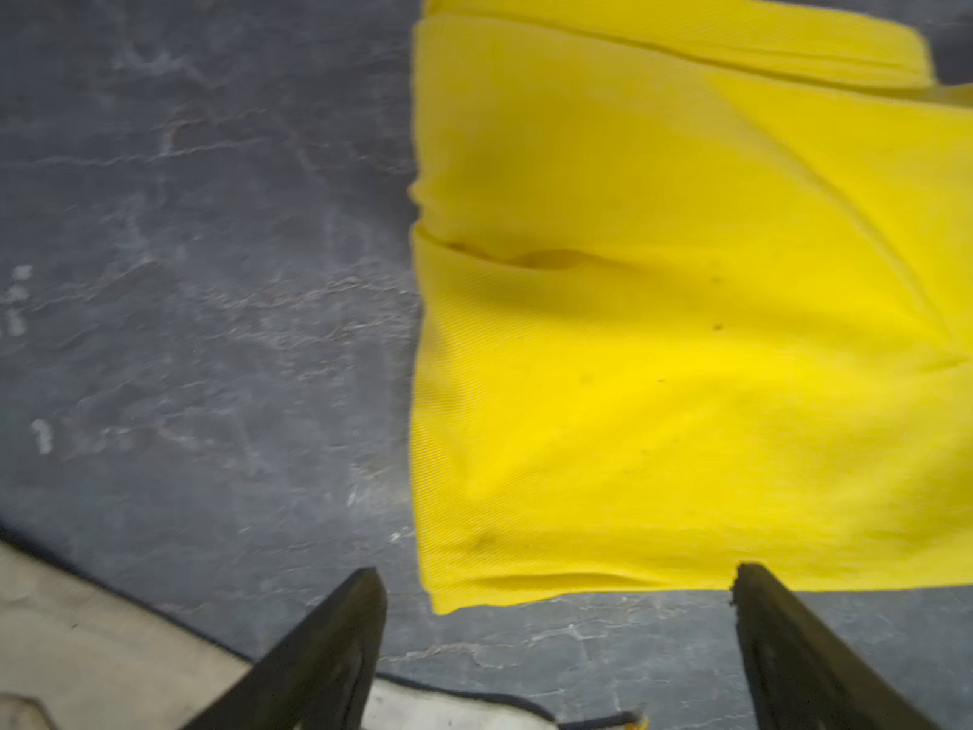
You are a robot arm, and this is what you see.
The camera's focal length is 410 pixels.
What's the forward offset of the cloth near (772,267) from the fingertips along the tool axis?
=> 0.107 m
Which way is the cloth near (772,267) from the gripper, left or right?
=> right
